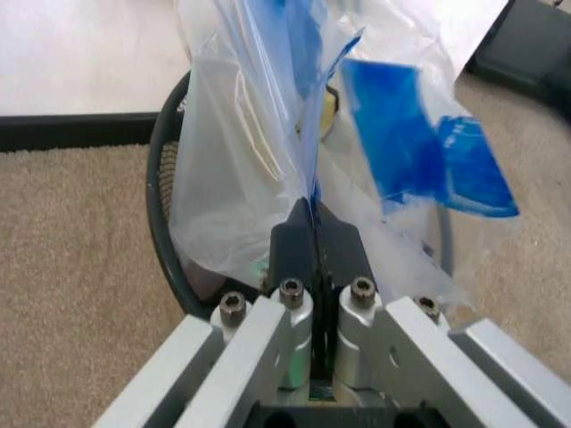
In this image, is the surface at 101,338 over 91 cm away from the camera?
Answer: No
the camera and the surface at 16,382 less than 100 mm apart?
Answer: No
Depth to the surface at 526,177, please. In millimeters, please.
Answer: 742 mm
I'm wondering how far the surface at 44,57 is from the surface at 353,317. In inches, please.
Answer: 18 in
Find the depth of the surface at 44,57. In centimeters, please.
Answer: 37 cm
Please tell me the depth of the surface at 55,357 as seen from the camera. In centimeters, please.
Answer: 35 cm
